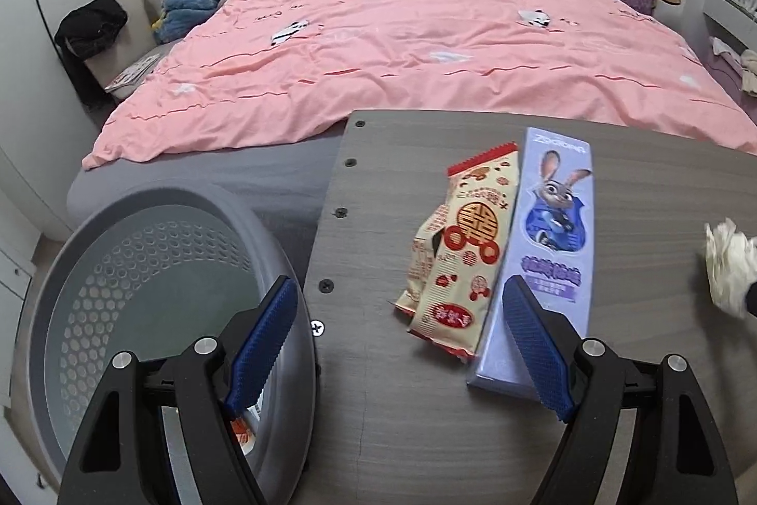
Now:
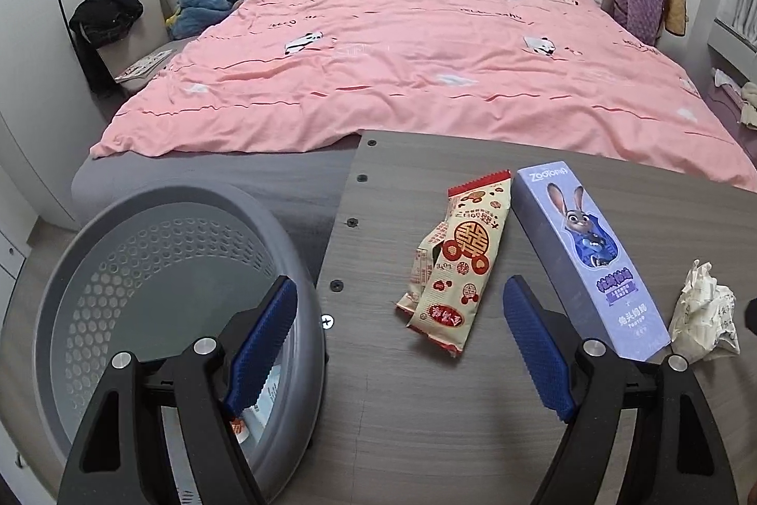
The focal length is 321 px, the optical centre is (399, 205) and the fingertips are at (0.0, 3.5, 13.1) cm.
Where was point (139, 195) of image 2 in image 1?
[123, 199]
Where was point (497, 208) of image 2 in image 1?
[505, 185]
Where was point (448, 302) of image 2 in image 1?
[454, 299]
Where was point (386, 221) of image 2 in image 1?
[379, 208]
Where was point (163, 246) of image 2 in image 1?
[150, 253]
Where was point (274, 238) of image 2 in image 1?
[254, 238]
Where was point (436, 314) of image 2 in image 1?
[440, 315]
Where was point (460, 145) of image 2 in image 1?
[459, 119]
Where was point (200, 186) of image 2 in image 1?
[182, 187]
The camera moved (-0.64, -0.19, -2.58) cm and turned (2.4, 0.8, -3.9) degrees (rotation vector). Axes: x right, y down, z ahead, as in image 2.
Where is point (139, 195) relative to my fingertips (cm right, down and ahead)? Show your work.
Match in image 1: (123, 199)
Lens distortion: too large to triangulate
Depth ≈ 20.9 cm
Right of the camera ≈ -22.6 cm
Down from the camera ≈ -0.9 cm
Offset = (right, down, depth) − fingertips = (-22.6, -0.9, 20.9) − (0.0, 3.5, 13.1) = (-22.6, -4.4, 7.8) cm
Between the fingers? no
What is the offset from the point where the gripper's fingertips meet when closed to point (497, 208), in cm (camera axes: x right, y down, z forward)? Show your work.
Match in image 1: (505, 185)
Lens distortion: small
With the camera's turn undone = (505, 185) rotated by (-2.4, -0.8, 3.9) degrees = (501, 206)
Parallax in x = 501 − 497 = 4 px, too small to triangulate
Depth ≈ 18.9 cm
Right of the camera ≈ 6.0 cm
Down from the camera ≈ 0.2 cm
Offset = (right, down, depth) − fingertips = (6.0, 0.2, 18.9) − (0.0, 3.5, 13.1) = (6.0, -3.3, 5.8) cm
Between the fingers? no
